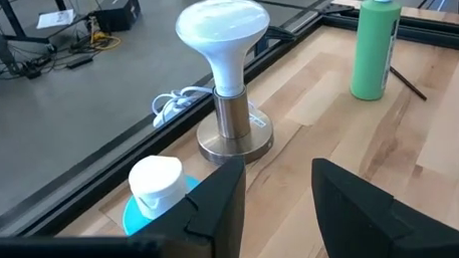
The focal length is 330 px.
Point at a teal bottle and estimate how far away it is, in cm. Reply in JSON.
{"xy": [379, 9], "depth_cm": 39.7}
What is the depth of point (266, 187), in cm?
35.8
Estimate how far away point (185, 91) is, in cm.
49.3
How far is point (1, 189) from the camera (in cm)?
152.2
